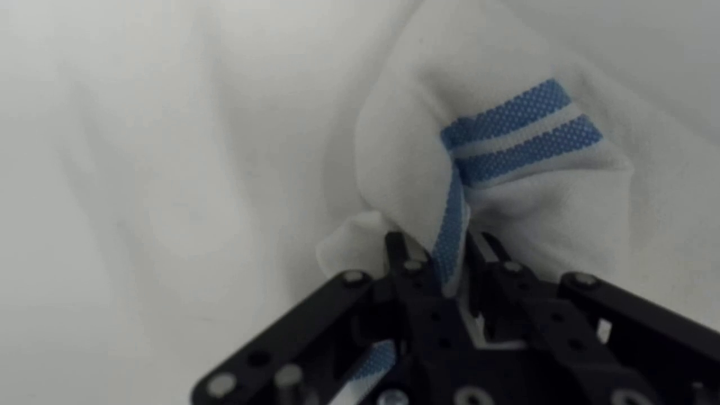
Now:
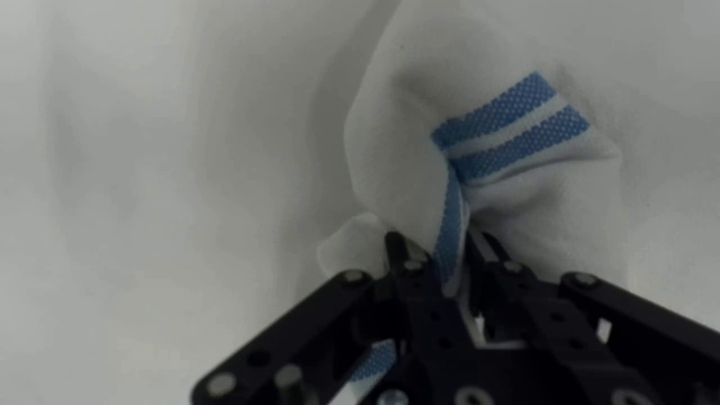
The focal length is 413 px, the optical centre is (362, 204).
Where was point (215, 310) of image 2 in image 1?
hidden
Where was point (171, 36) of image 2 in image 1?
[569, 57]
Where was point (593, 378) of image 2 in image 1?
on the gripper
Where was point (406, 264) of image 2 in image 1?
on the gripper
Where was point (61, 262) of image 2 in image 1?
hidden
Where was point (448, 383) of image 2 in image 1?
on the gripper
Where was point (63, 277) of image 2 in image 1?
hidden
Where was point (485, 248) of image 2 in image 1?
on the gripper
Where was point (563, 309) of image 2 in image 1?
on the gripper
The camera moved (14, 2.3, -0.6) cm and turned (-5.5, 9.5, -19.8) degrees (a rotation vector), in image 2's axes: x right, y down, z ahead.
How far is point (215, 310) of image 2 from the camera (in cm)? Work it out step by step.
Same point in image 1: hidden, so can't triangulate
Depth ~ 21.7 cm
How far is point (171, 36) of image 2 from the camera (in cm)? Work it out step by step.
Same point in image 1: (569, 57)
Lens distortion: small
Corrected for the turn = (569, 57) rotated by (5.5, -9.5, 19.8) degrees = (536, 90)
Shift in x = 536 - 171 = 365 px
Pixels from centre = 536 - 362 = 174 px
Depth = (focal length * move right - pixels from centre * move ahead) / shift = (413 * 14 - 174 * (-0.6)) / 365 = (5782 - (-104.4)) / 365 = 5886.4 / 365 = 16.1 cm
